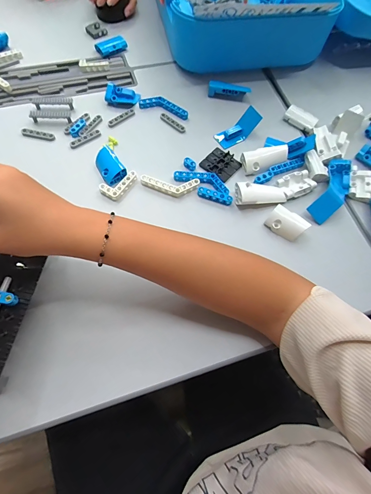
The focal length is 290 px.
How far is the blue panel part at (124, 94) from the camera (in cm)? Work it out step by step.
Edge pixels: (106, 89), (140, 99)
Physical size ≈ 5.7 cm
Size in the image = √((140 − 106)² + (99 − 89)²) = 35 px
Depth = focal length × physical size ÷ size in the image = 290 × 5.7 ÷ 35 = 47.2 cm
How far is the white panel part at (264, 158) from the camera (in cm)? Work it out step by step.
Edge pixels: (240, 162), (288, 150)
Physical size ≈ 7.2 cm
Size in the image = √((288 − 240)² + (162 − 150)²) = 49 px
Depth = focal length × physical size ÷ size in the image = 290 × 7.2 ÷ 49 = 42.6 cm
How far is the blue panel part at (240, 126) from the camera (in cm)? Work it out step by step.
Edge pixels: (220, 146), (259, 113)
Physical size ≈ 8.0 cm
Size in the image = √((259 − 220)² + (146 − 113)²) = 51 px
Depth = focal length × physical size ÷ size in the image = 290 × 8.0 ÷ 51 = 45.5 cm
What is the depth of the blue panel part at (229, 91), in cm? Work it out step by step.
Edge pixels: (208, 86), (250, 92)
Physical size ≈ 7.0 cm
Size in the image = √((250 − 208)² + (92 − 86)²) = 42 px
Depth = focal length × physical size ÷ size in the image = 290 × 7.0 ÷ 42 = 48.3 cm
